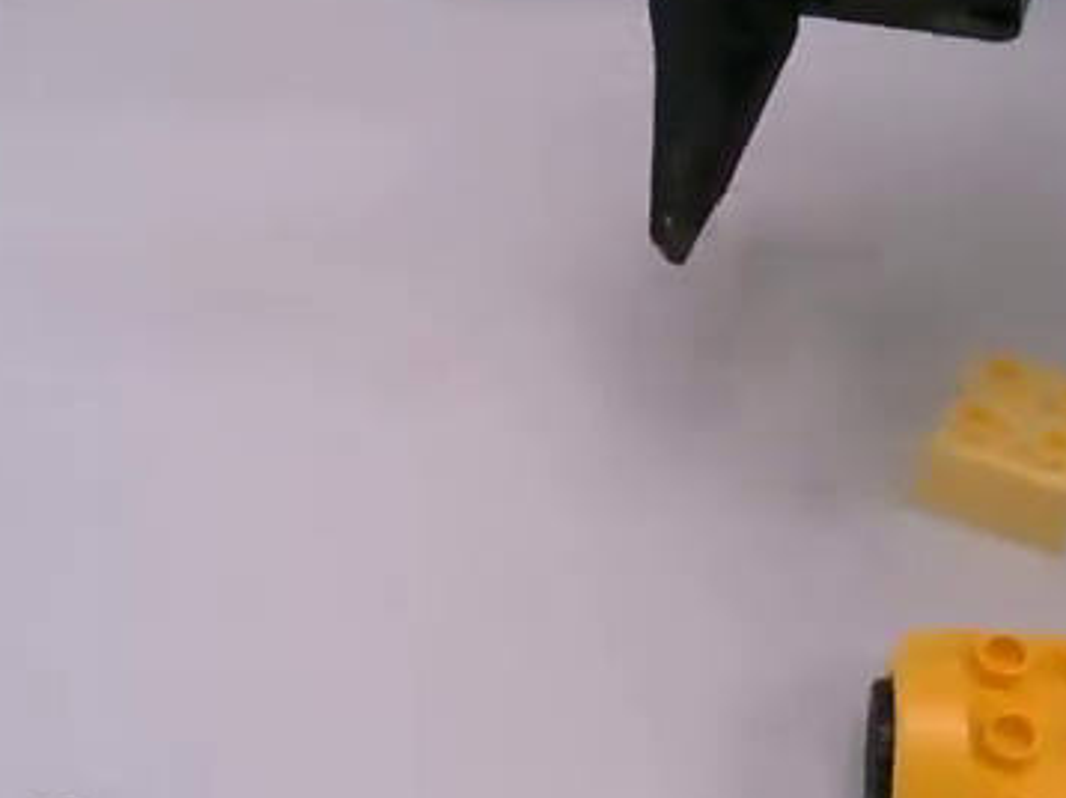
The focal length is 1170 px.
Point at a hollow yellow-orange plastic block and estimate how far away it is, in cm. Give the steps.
Pixel: (1007, 463)
Opposite edges: (984, 528), (1042, 365)
Apparent size = √((1042 - 984)² + (528 - 365)²) = 173 px
Physical size ≈ 3.8 cm
Distance from the camera = focal length · physical size / apparent size = 1170 · 3.8 / 173 = 25.7 cm
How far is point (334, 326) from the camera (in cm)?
31.8
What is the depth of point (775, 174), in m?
0.36
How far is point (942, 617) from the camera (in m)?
0.24
